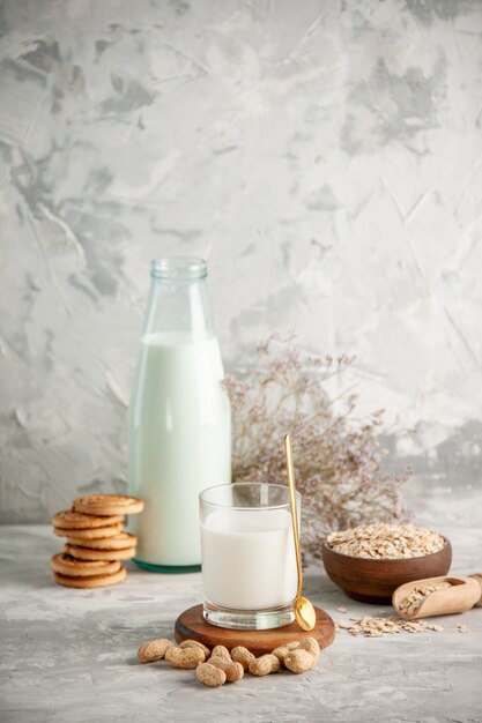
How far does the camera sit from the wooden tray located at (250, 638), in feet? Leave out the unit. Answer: 3.7
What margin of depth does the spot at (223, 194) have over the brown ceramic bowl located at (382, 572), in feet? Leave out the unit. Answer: 0.7
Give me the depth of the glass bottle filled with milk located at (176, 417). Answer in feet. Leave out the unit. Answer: 4.3
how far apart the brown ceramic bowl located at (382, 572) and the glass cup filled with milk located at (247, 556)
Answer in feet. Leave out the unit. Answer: 0.4
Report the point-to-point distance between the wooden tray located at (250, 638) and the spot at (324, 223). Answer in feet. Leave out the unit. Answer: 1.4
